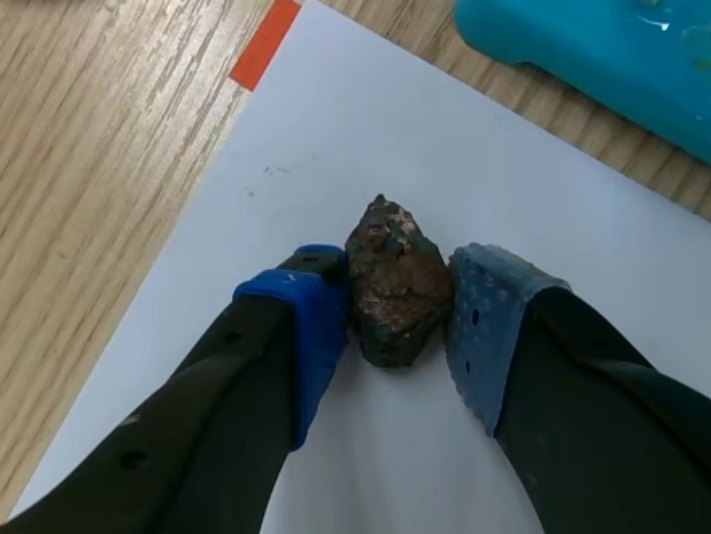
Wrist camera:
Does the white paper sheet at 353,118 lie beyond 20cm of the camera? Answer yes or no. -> no
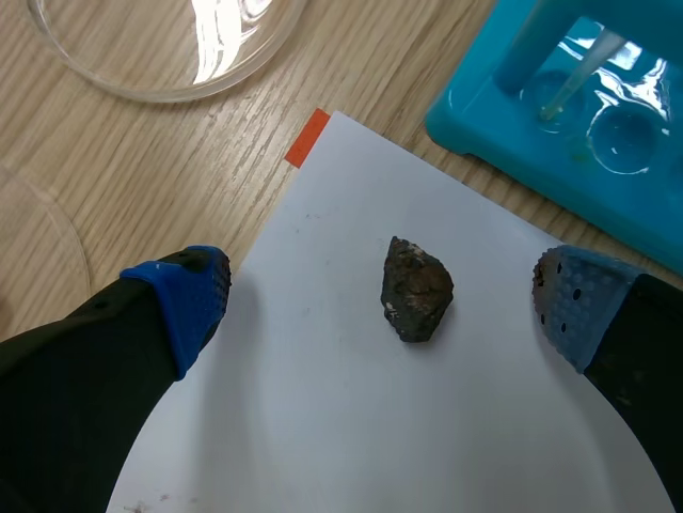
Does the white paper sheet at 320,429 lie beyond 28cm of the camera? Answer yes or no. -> no
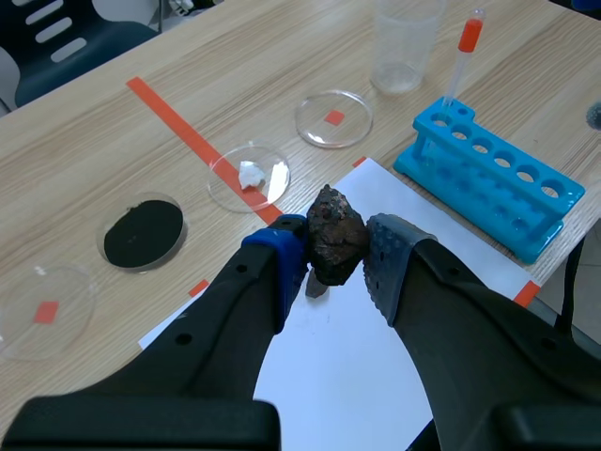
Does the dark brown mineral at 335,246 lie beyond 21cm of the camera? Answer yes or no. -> no
